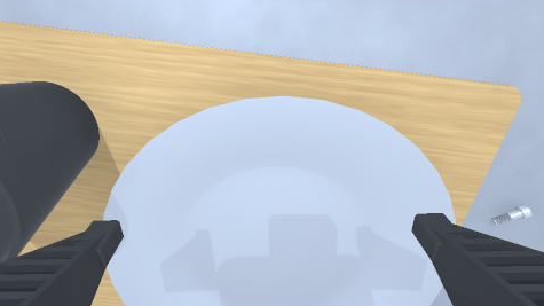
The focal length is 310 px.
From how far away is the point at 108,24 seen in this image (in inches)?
6.98

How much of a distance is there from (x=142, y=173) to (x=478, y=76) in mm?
221

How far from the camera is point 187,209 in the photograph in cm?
22.5

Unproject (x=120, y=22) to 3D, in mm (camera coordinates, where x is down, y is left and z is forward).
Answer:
(-77, 90, 177)

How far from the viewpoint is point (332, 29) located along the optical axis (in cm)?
18.4

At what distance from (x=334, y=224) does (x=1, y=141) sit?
20.4 cm

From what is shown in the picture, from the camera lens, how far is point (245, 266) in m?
0.250

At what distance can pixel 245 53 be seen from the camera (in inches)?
7.33

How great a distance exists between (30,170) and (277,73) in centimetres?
13.8

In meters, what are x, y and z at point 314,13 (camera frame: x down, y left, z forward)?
(-0.081, -0.024, 0.180)

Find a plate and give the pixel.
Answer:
(275, 212)

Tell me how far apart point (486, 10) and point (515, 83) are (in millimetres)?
51

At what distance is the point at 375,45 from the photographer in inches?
7.42

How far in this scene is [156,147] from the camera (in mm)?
186

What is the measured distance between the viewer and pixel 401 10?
18.1 cm

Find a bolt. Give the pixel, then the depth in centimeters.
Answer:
(513, 214), 23.4 centimeters
